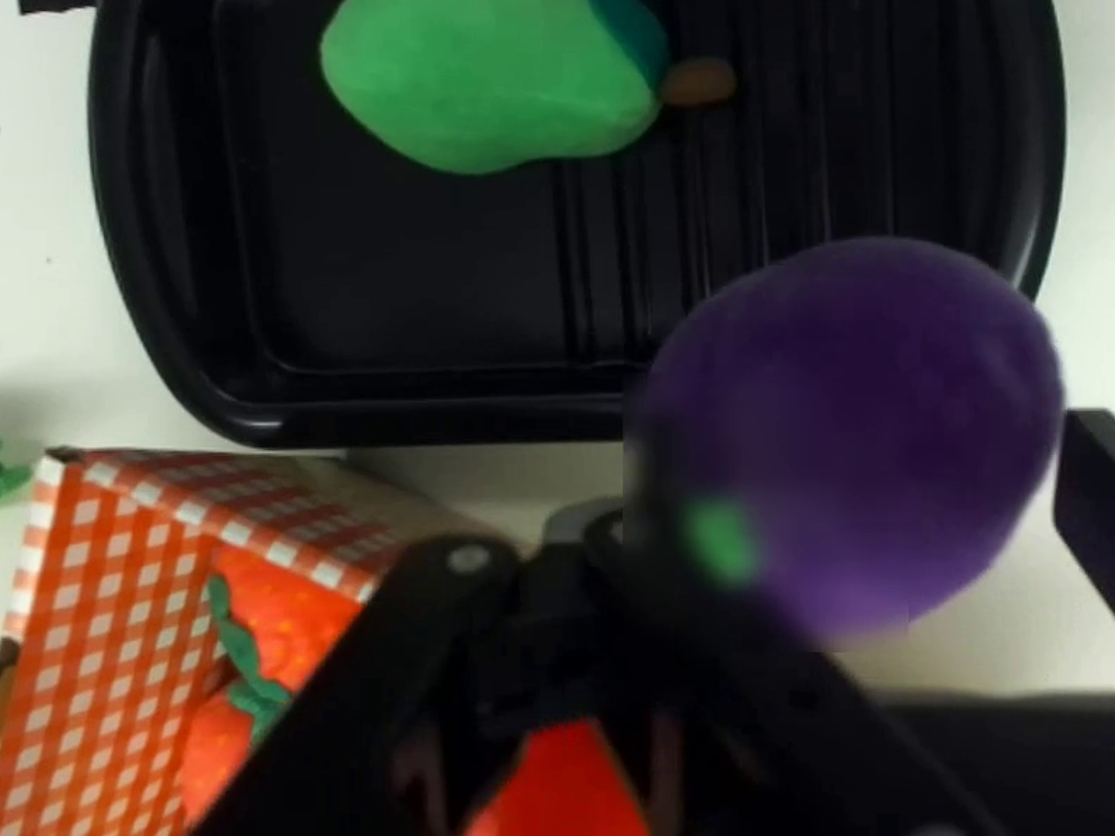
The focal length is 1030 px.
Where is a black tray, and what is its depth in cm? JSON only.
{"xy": [408, 289], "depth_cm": 30.0}
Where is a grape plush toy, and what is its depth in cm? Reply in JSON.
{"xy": [885, 387], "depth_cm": 14.1}
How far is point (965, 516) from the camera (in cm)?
14.3
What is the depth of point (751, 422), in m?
0.143
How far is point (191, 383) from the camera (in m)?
0.284
